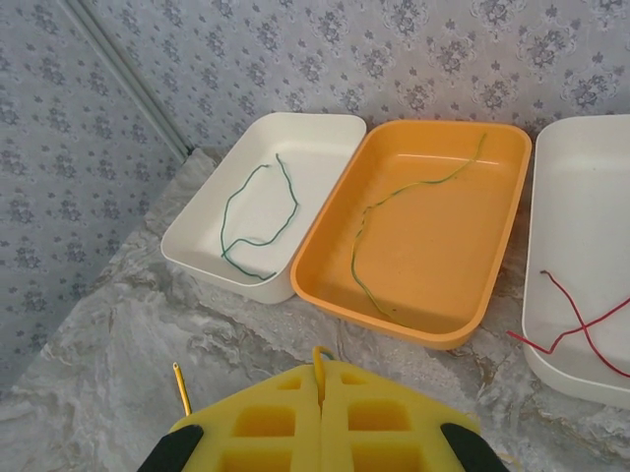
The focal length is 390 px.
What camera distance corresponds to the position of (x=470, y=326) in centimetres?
39.7

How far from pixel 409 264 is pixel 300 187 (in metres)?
0.272

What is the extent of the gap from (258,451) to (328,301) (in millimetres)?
494

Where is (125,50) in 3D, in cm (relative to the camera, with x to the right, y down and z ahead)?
(-39.4, -38.4, 78.6)

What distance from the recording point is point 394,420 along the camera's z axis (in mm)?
72

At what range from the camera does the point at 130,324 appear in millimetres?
651

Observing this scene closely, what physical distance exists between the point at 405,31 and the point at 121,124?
62.6 cm

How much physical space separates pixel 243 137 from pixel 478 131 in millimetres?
423

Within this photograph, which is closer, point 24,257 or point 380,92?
point 380,92

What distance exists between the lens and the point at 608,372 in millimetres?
390

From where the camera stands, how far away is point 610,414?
373 millimetres

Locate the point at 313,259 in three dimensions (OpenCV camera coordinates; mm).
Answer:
(-4, 32, 549)

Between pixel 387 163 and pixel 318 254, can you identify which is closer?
pixel 318 254

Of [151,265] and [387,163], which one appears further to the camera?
[151,265]

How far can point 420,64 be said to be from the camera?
0.567m

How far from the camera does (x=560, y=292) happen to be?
0.452m

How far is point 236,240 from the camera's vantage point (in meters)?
0.654
